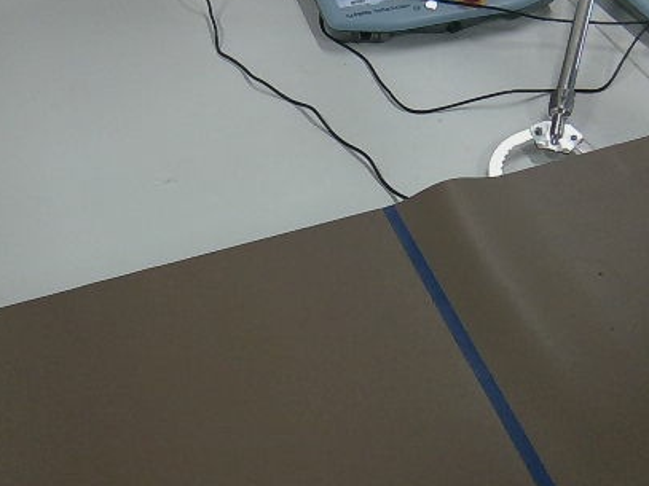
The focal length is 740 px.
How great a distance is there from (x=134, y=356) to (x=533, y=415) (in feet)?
0.863

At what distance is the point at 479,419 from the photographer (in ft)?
1.516

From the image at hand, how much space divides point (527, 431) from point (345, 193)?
34.5cm

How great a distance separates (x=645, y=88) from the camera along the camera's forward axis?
2.771 ft

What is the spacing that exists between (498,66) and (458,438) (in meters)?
0.542

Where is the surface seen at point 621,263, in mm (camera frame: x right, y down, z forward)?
(217, 15, 545)

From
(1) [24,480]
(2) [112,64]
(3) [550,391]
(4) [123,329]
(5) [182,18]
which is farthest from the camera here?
(5) [182,18]

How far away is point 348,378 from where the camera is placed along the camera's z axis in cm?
48.2

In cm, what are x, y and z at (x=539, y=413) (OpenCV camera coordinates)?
(13.6, 10.8, 46.5)

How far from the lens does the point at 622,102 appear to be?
32.61 inches

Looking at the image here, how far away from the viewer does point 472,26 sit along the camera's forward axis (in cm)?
91.7

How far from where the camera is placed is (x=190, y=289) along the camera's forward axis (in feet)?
1.740

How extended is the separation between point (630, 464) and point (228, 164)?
1.581ft

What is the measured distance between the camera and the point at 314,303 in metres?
0.522

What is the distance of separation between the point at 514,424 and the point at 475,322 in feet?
0.259

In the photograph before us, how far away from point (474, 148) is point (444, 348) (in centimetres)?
33.9

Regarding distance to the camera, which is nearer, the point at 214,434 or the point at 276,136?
the point at 214,434

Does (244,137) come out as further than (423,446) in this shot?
Yes

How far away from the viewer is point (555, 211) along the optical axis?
0.579 m

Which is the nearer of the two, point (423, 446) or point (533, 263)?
point (423, 446)

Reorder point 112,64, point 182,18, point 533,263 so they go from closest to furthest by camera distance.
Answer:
point 533,263, point 112,64, point 182,18

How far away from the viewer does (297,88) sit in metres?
0.849

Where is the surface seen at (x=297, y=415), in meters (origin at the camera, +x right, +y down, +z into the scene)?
(-0.017, 0.109, 0.465)
